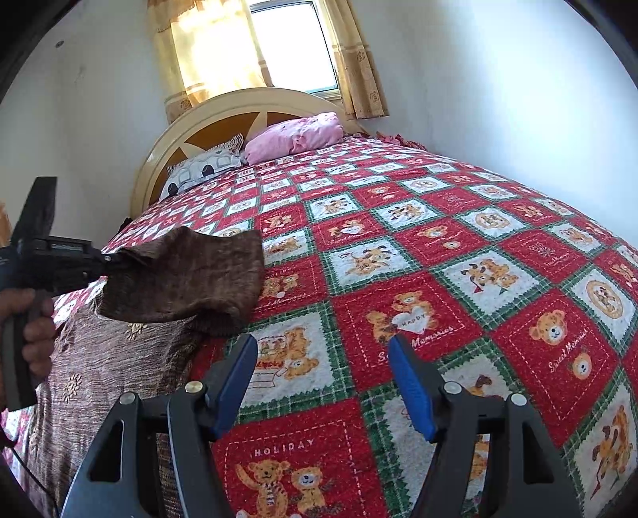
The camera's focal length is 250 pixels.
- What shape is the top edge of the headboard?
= The top edge of the headboard is a rounded arch.
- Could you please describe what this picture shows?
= A gripper reaches towards a bed with a red teddy-bear-patterned cover, two pillows and a brown cloth garment, while a hand holds a dark device at the left.
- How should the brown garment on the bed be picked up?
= Pinch a raised fold of the fabric gently and lift it slowly.
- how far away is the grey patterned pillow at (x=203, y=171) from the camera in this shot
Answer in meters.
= 1.221
